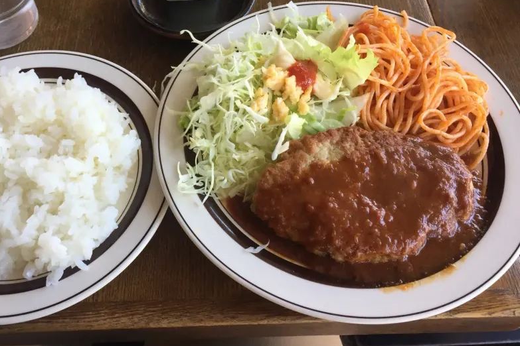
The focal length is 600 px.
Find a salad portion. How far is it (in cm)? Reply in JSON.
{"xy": [269, 100], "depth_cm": 41.1}
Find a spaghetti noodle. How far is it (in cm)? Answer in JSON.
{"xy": [420, 86], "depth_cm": 41.8}
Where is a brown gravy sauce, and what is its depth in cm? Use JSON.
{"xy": [366, 271], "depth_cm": 35.0}
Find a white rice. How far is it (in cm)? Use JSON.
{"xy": [23, 176], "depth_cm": 35.7}
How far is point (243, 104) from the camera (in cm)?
40.6
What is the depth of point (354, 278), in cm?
34.7
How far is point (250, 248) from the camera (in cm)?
35.4
